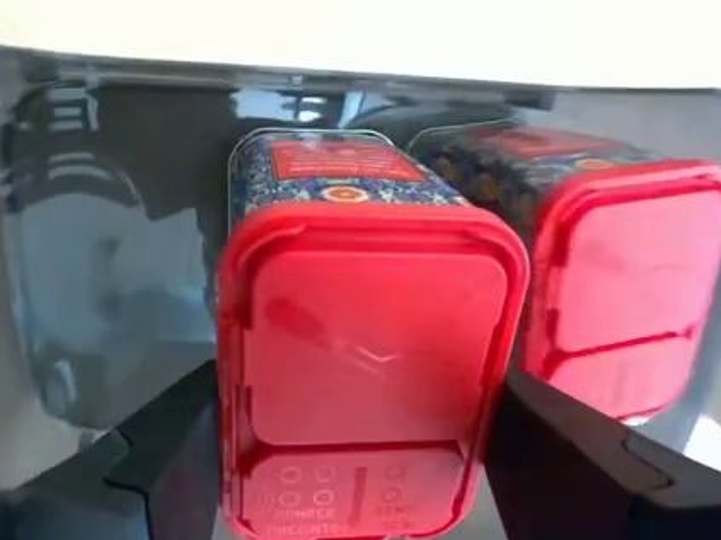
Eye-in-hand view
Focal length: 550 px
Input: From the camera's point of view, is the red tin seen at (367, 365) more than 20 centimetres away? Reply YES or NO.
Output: NO
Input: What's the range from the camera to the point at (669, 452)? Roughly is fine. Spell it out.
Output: seven centimetres
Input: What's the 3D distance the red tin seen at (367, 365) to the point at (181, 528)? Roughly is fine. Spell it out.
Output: three centimetres
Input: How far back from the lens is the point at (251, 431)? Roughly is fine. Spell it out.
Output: eight centimetres
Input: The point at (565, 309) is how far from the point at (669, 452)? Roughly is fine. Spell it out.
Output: six centimetres
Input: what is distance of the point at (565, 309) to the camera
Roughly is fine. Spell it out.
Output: thirteen centimetres
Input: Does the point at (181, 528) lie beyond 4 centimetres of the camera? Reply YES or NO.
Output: YES
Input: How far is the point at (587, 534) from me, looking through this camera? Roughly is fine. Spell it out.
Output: seven centimetres
